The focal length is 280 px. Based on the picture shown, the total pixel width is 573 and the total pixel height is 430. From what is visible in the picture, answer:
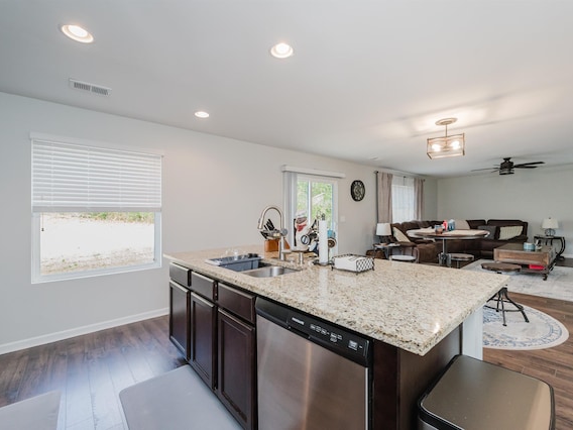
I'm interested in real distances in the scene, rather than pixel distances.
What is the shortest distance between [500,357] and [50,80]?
4517mm

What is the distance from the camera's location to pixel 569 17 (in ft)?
5.37

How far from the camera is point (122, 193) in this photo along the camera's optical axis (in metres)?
3.35

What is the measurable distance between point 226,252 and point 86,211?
1759 mm

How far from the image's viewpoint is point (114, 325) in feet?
10.6

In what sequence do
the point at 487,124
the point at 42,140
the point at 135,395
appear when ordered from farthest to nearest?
the point at 487,124, the point at 42,140, the point at 135,395

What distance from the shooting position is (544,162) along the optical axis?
21.0 feet

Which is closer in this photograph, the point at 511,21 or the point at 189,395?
the point at 511,21

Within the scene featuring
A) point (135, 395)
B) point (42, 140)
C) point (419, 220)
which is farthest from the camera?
point (419, 220)

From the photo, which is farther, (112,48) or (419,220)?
(419,220)

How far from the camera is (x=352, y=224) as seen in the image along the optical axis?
6.35 meters

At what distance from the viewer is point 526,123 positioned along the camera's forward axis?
3.62m

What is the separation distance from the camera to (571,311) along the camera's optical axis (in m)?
3.43

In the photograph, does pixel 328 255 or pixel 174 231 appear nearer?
pixel 328 255

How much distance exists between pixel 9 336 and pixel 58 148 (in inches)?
73.6

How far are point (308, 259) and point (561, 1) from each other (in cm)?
214

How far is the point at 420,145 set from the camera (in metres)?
4.82

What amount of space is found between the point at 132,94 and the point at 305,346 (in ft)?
9.01

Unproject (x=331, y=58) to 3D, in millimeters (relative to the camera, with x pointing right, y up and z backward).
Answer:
(332, 1156, -2076)

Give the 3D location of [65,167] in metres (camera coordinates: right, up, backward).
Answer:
(-2.33, 0.51, -3.01)

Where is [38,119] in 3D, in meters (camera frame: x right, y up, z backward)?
(-2.47, 0.95, -2.85)

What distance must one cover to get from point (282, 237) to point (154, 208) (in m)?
2.02

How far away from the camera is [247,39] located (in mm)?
1855
